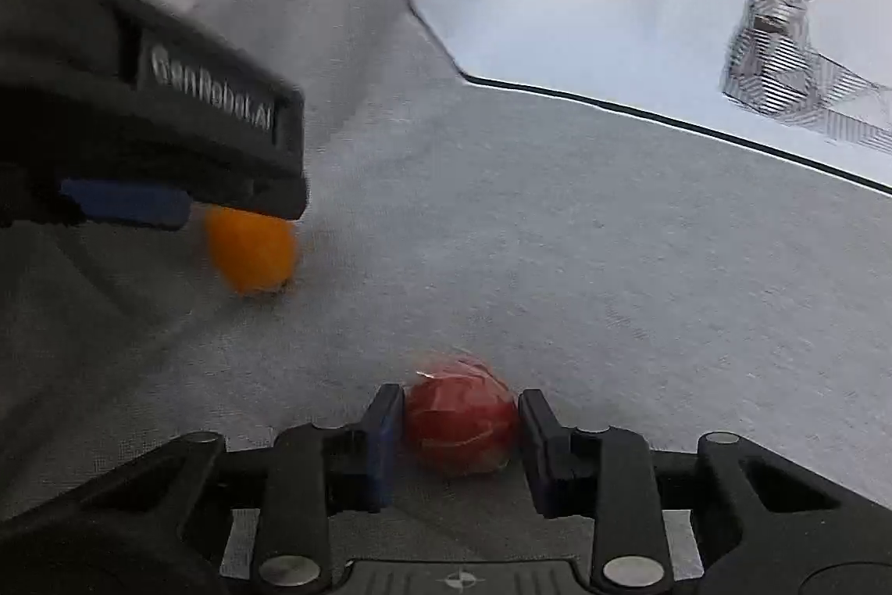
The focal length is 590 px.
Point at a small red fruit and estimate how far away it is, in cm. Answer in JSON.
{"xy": [460, 417], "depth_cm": 13.1}
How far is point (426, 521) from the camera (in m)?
0.157
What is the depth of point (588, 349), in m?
0.188
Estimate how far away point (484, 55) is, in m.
0.310
